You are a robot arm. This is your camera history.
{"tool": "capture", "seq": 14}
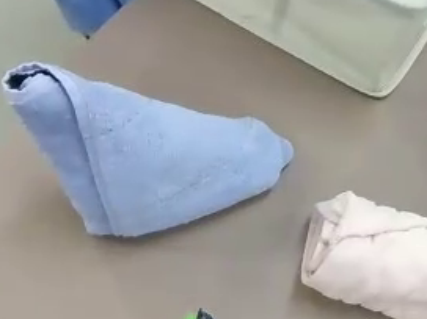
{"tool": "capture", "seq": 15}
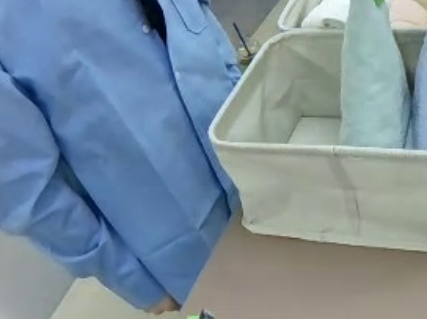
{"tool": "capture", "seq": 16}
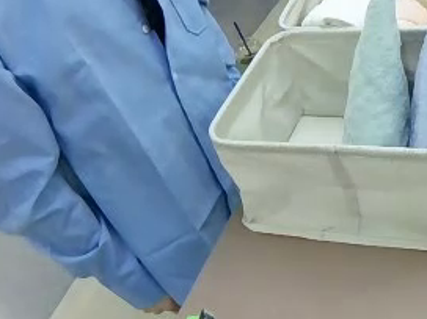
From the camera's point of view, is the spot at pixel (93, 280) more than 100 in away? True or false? false
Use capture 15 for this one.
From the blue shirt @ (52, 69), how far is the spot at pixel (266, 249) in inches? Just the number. 12
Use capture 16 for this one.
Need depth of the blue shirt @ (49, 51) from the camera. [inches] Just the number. 20
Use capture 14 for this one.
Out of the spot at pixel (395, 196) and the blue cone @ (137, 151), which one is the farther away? spot at pixel (395, 196)
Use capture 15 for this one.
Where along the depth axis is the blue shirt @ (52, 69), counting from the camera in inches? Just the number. 21
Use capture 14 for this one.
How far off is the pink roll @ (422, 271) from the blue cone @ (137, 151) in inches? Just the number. 9
